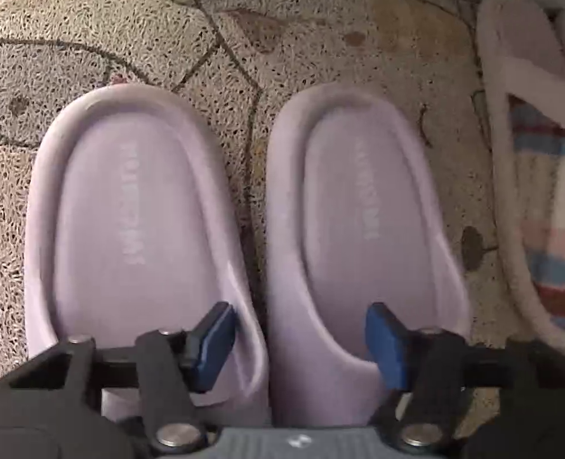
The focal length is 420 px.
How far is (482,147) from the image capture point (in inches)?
10.09

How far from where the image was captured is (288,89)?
214 mm

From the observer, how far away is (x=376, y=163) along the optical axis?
17.5 cm

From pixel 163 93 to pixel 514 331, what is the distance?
270 millimetres

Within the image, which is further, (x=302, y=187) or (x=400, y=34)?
(x=400, y=34)

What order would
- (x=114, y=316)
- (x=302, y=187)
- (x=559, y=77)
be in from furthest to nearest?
1. (x=559, y=77)
2. (x=302, y=187)
3. (x=114, y=316)

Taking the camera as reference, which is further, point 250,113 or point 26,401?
point 250,113

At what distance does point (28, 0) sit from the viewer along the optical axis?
17.1 cm

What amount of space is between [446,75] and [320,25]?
0.310 ft

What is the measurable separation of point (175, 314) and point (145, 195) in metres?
0.045

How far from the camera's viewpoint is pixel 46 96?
0.175m

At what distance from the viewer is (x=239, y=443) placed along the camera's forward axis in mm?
62

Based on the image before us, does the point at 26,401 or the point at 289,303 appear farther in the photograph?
the point at 289,303

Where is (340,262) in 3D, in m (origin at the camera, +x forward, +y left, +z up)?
(0.162, -0.023, -0.013)

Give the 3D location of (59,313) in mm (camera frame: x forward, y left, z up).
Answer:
(133, 82, -31)

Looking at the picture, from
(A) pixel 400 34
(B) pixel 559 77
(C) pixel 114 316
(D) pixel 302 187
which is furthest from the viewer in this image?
(A) pixel 400 34

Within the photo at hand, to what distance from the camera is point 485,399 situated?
9.54 inches

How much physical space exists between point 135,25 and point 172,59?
2.9 centimetres

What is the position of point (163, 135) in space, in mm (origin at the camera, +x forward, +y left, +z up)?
(155, 47, 37)

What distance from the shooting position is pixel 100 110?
0.145 metres

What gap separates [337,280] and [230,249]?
4.4 centimetres

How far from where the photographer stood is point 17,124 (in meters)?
0.170

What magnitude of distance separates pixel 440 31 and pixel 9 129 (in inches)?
10.84
